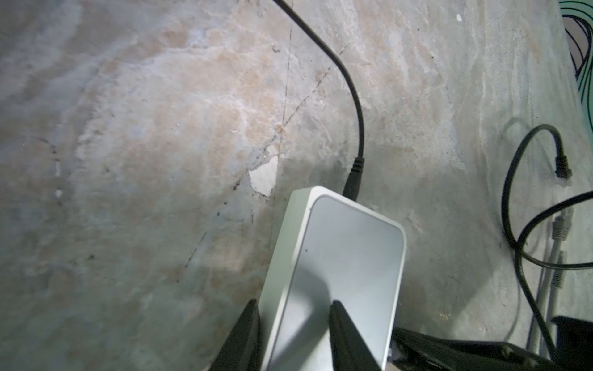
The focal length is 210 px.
- Would the black power lead near (x=515, y=246) remain out ahead of the end effector after it moves 40 millimeters forward?
- Yep.
- How far does the black power lead near (x=515, y=246) sit to either side of the jaws? Roughly is fine. Tell me briefly.
- Best guess: 236 millimeters to the right.
